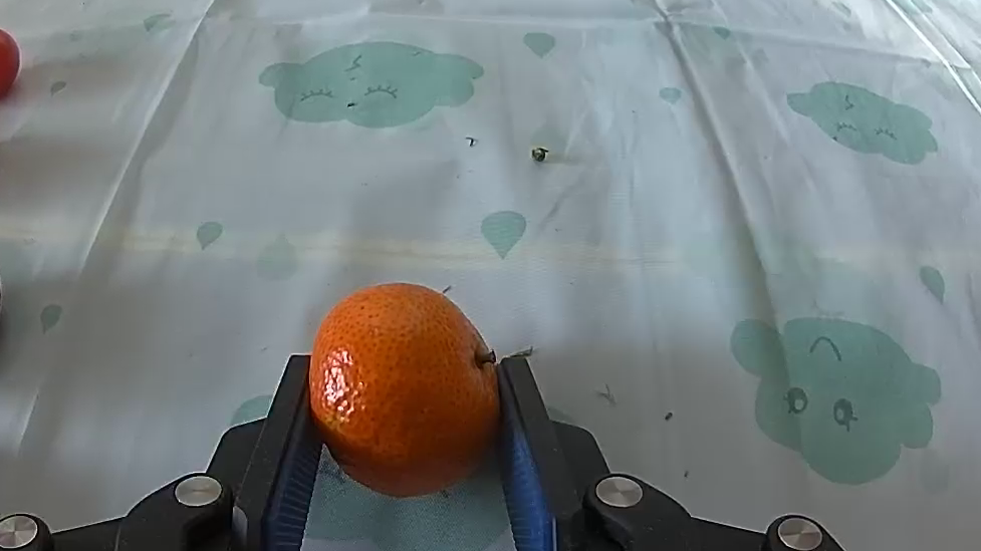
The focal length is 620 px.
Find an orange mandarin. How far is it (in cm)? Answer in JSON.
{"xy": [404, 387], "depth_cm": 9.6}
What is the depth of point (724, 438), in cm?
11.6
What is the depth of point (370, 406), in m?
0.096
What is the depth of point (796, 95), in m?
0.189
